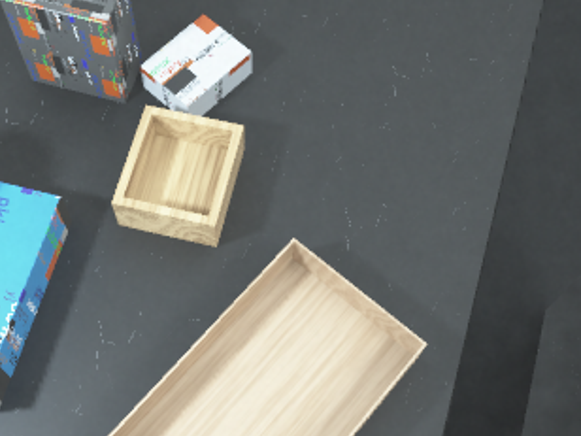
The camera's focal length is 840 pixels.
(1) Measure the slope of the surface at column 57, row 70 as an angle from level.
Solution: 90°.
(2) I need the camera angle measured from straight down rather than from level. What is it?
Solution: 25°.
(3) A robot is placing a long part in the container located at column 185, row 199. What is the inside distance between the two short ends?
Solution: 8.3 centimetres.
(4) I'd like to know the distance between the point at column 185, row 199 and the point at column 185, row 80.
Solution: 10.8 centimetres.
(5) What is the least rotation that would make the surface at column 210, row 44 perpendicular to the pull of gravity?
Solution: 0°.
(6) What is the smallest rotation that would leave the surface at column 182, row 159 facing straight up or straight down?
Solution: 0°.
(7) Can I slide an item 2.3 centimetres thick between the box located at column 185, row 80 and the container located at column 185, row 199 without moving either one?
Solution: Nope.
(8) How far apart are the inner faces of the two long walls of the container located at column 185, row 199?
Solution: 7.3 centimetres.
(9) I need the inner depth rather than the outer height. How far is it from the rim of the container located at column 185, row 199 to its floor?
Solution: 3.6 centimetres.
